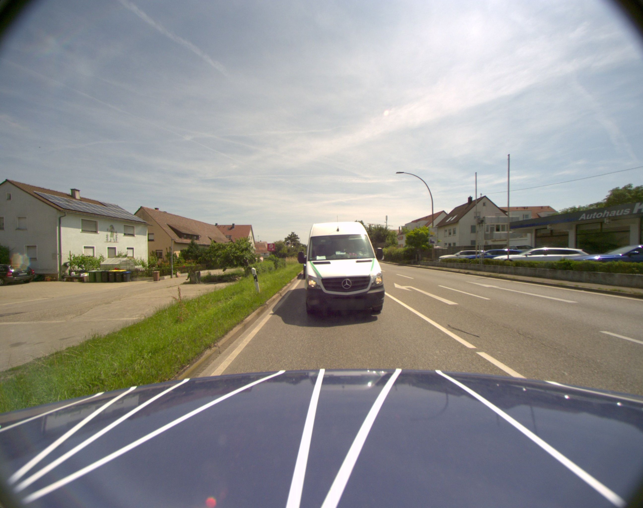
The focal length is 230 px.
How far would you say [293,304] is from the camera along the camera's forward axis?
301 inches

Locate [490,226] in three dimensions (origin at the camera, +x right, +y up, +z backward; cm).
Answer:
(2977, 529, -4000)

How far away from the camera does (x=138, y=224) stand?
30.0m

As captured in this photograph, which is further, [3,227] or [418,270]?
[3,227]

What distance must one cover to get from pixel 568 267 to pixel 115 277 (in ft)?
103

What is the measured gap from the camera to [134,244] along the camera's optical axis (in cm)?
2938

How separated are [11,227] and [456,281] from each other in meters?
37.3

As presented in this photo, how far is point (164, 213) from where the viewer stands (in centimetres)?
4149

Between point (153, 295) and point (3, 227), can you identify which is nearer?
point (153, 295)

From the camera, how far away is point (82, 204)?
978 inches

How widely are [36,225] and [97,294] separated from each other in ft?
46.5

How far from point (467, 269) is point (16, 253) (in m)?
39.3

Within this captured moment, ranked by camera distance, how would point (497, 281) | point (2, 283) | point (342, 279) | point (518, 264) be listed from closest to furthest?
point (342, 279), point (497, 281), point (518, 264), point (2, 283)

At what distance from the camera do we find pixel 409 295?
866 cm

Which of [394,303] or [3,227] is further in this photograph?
[3,227]

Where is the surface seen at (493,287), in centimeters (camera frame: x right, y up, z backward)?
(764, -138, -1012)

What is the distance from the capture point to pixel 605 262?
10335mm

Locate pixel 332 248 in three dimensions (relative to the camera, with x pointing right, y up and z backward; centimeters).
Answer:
(29, 25, -704)

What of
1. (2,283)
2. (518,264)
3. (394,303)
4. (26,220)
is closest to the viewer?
(394,303)

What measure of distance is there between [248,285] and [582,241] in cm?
3456

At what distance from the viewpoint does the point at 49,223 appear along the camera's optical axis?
68.4 feet

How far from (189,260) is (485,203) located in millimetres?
51072

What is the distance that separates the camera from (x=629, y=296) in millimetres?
6749
